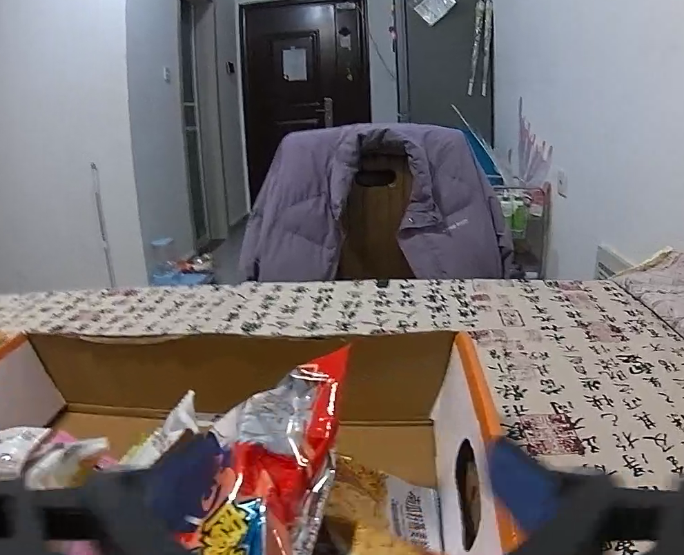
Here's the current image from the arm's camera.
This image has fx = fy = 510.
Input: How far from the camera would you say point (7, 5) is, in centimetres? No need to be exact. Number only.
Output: 226
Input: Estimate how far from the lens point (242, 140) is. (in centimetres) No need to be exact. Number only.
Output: 459
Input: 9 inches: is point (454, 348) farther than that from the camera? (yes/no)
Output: yes
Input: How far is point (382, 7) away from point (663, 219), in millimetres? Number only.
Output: 3885
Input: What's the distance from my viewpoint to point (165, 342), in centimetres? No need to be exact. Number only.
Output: 33
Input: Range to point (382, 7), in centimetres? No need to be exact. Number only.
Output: 414
